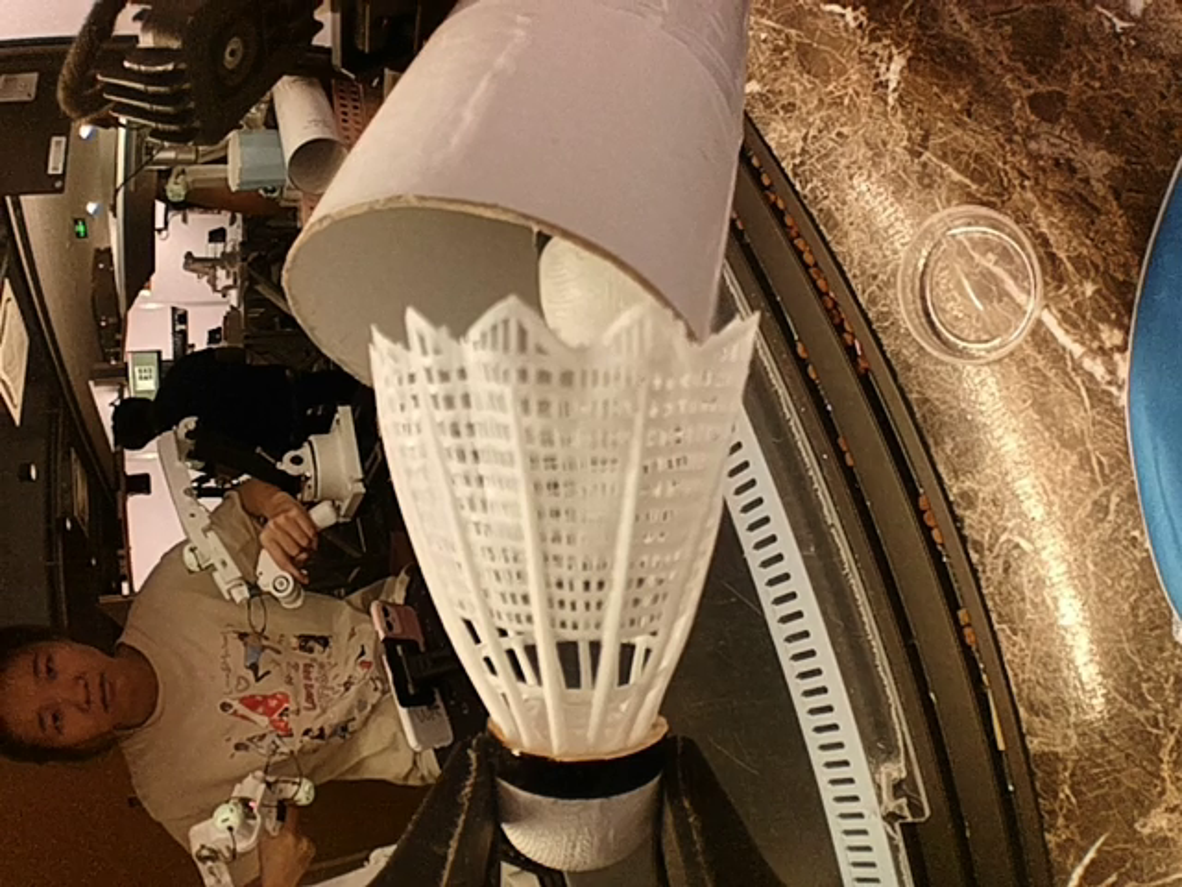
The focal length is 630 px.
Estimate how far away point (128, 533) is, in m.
2.74
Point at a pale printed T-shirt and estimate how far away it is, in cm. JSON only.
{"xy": [248, 701], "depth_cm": 85.3}
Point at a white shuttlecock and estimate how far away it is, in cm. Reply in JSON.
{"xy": [556, 470], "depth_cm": 6.4}
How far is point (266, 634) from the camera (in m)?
0.93
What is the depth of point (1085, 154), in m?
0.17
